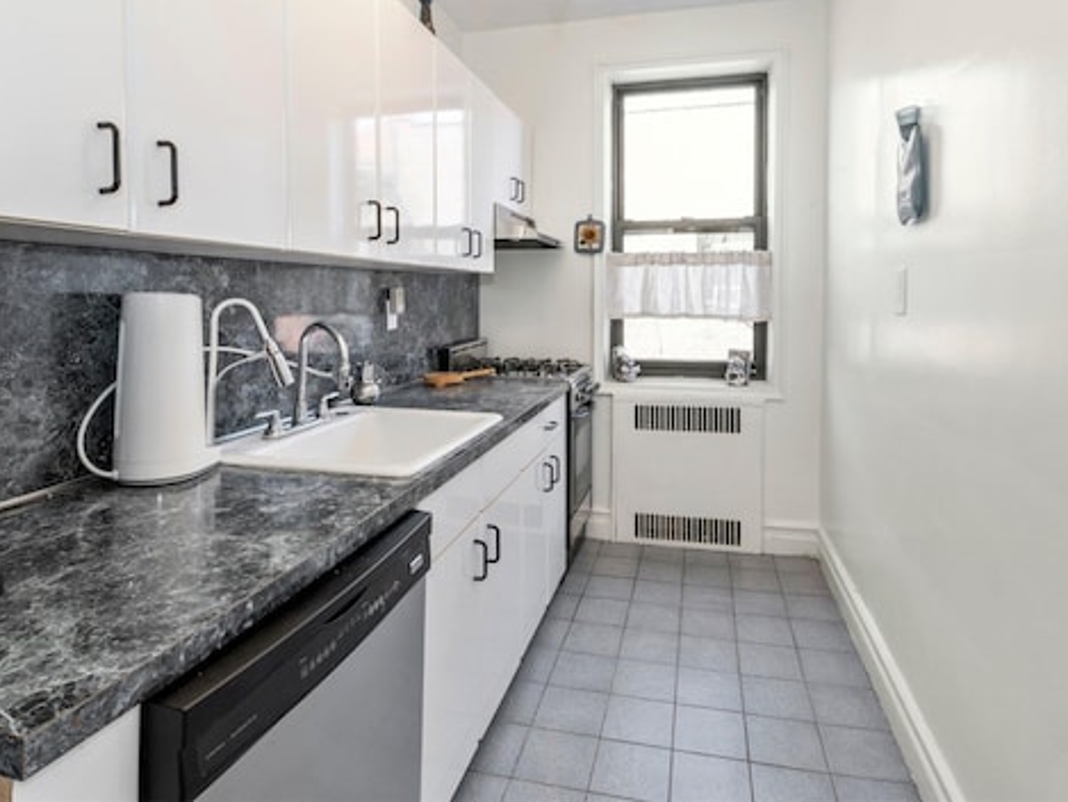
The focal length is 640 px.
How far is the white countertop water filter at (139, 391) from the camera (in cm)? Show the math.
Edge pixels: (146, 292), (146, 486)
Real span ≈ 37.1 cm
Apparent span = 486 - 292 = 194 px
Distance from the camera = focal length × real span / apparent span = 640 × 37.1 / 194 = 122.4 cm
